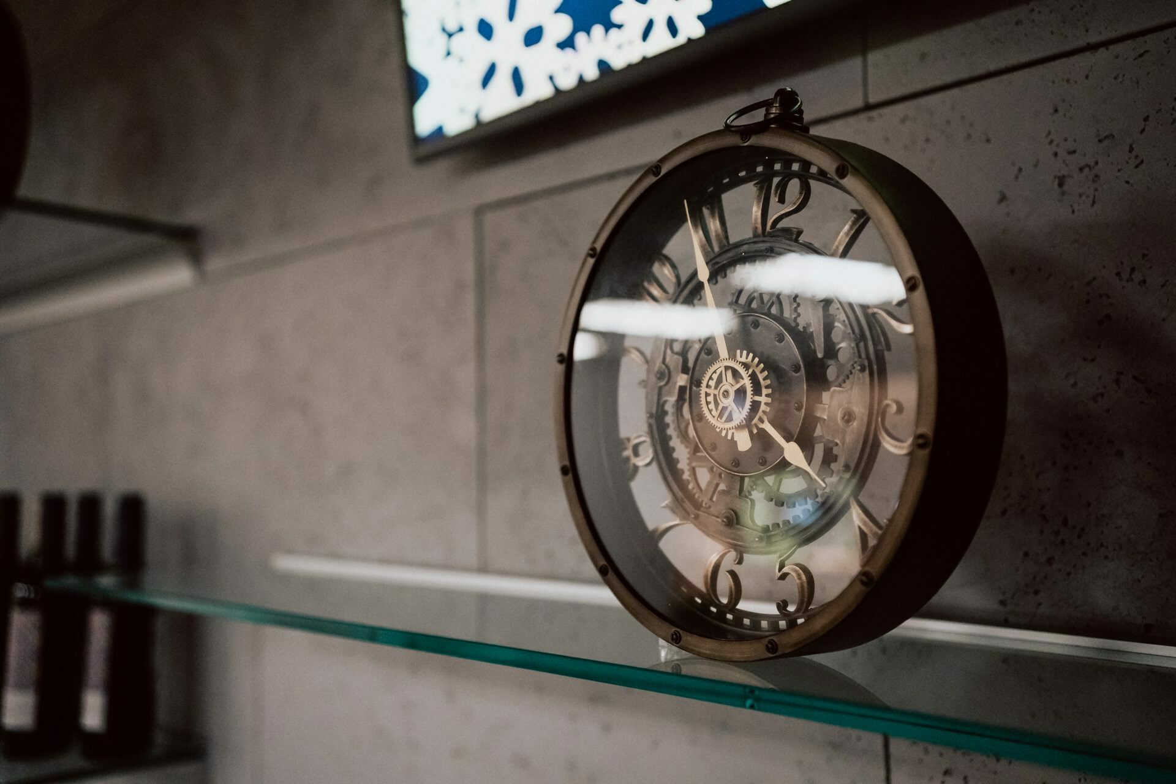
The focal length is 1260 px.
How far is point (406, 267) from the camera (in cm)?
120.6
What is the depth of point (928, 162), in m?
0.825
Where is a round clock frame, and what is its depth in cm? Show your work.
Pixel: (941, 399)
Edge pixels: (842, 648), (866, 149)
Size in the image = sqrt((866 - 842)^2 + (648 - 149)^2) = 500 px
Physical size: about 25.7 cm
Distance from the camera = focal length * physical size / size in the image = 1260 * 25.7 / 500 = 64.8 cm
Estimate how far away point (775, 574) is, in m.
0.696
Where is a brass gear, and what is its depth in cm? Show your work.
Pixel: (726, 394)
Edge pixels: (724, 434), (728, 359)
Size in the image = sqrt((728 - 724)^2 + (434 - 359)^2) = 75 px
Physical size: about 4.3 cm
Distance from the camera = focal length * physical size / size in the image = 1260 * 4.3 / 75 = 72.2 cm
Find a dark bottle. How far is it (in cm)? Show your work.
Pixel: (120, 657)
Edge pixels: (113, 756), (132, 495)
Size in the image = sqrt((132 - 113)^2 + (756 - 495)^2) = 262 px
Physical size: about 28.5 cm
Distance from the camera = focal length * physical size / size in the image = 1260 * 28.5 / 262 = 137.1 cm
